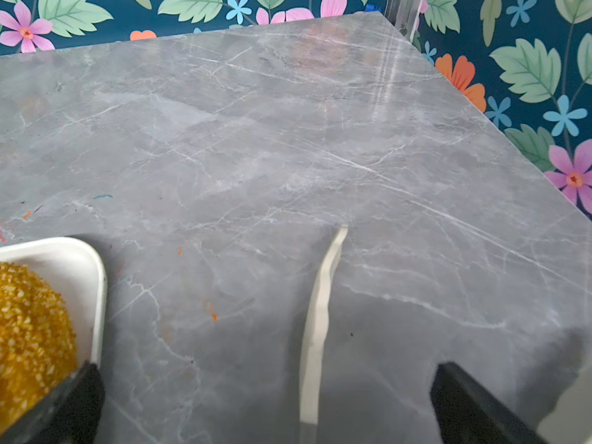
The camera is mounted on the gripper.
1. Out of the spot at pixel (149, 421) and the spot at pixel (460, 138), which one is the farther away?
spot at pixel (460, 138)
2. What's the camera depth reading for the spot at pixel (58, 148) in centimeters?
25.2
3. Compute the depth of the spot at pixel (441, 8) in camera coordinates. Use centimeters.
41.1
